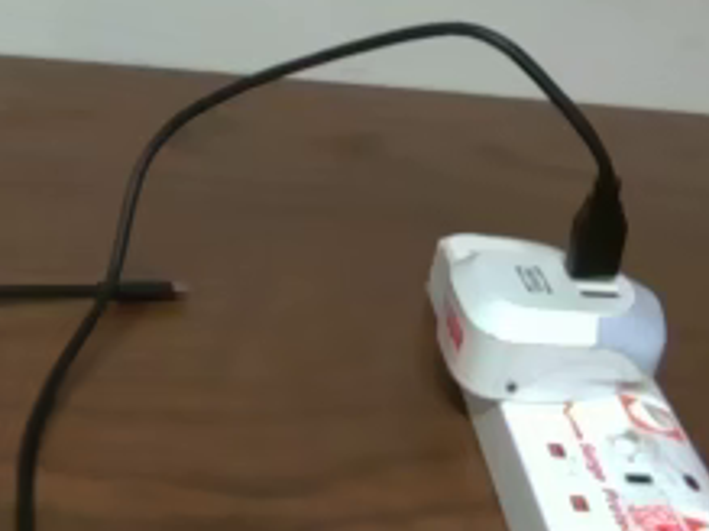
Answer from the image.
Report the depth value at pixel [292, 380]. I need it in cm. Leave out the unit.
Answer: 38.1
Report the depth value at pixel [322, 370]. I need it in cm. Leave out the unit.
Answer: 38.9
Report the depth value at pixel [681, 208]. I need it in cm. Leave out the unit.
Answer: 54.0
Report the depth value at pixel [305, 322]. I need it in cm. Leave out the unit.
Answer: 41.3
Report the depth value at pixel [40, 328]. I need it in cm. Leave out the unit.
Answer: 38.2
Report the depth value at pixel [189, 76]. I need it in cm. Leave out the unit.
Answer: 59.0
